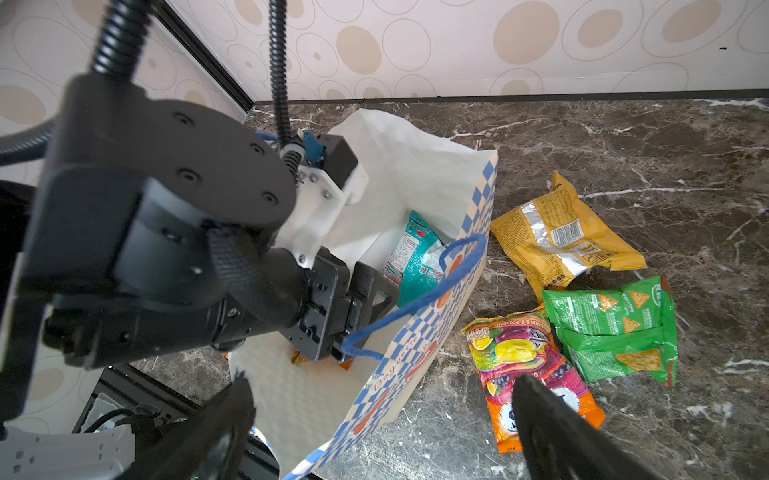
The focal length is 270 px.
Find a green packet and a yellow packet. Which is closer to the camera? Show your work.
Green packet: at (645, 351), depth ≈ 32.6 cm
Yellow packet: at (554, 237), depth ≈ 39.1 cm
Compare the depths: 32.6 < 39.1
Closer: green packet
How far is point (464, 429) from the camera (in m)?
0.388
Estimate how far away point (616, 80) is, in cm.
50.0
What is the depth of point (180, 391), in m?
0.552
